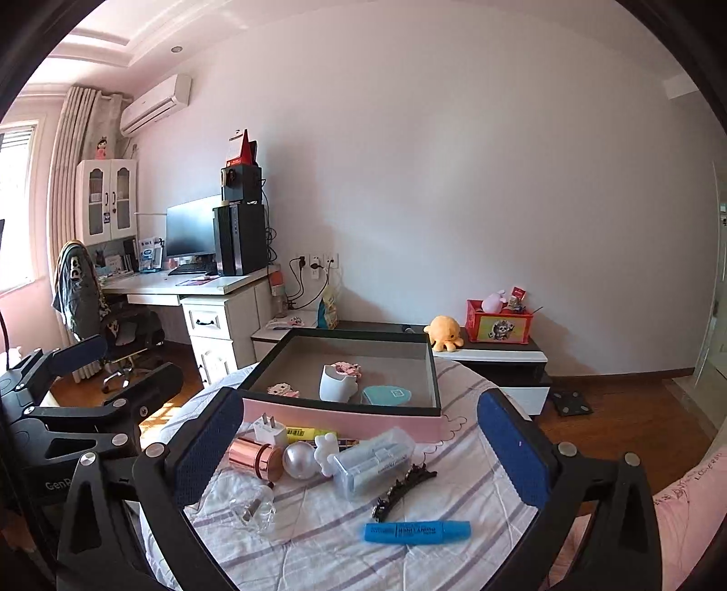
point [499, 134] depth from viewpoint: 1.2 m
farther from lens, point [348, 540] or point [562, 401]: Point [562, 401]
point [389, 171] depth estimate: 1.4 m
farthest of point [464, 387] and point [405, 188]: Point [405, 188]
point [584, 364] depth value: 1.4 m
